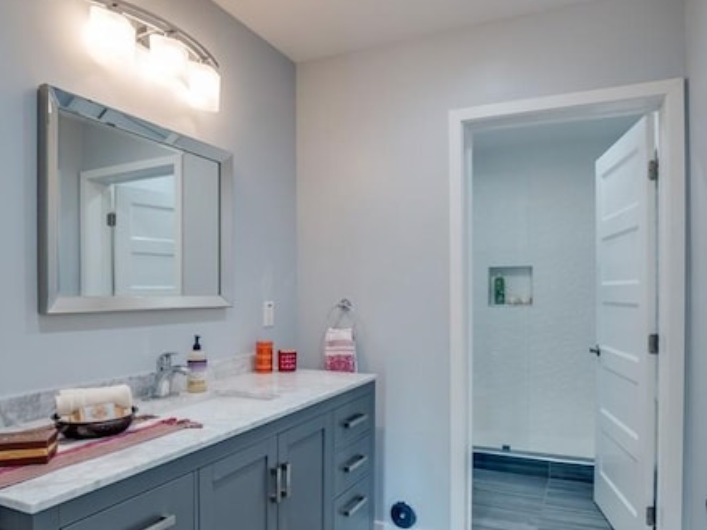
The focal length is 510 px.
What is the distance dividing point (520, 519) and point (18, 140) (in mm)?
2964

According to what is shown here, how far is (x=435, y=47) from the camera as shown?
2.53 metres

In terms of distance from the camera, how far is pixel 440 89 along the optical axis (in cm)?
251

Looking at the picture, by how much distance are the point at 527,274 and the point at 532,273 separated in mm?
47

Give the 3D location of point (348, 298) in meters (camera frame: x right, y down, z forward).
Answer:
(-0.02, 0.18, 2.68)

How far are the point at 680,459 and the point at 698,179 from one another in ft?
3.68

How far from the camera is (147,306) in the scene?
1878 millimetres

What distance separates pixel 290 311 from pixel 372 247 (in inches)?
22.5

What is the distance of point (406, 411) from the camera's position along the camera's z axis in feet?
8.25

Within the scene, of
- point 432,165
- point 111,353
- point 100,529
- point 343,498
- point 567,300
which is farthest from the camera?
point 567,300

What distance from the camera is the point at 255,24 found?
246 centimetres

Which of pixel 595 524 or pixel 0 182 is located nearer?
pixel 0 182

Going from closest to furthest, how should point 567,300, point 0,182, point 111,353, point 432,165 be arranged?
point 0,182 < point 111,353 < point 432,165 < point 567,300

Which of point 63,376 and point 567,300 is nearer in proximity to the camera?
point 63,376

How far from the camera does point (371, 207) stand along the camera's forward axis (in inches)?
104

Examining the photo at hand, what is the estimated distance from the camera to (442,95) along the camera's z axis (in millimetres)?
2509

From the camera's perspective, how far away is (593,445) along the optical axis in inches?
145

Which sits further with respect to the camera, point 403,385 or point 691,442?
point 403,385

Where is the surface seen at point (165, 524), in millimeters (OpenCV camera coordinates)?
(-454, 627, 1212)

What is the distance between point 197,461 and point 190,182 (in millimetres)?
1193

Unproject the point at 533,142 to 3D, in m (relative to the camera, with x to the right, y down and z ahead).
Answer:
(1.39, -0.94, 3.93)

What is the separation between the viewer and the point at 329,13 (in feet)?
7.72

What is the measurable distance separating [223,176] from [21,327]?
107cm
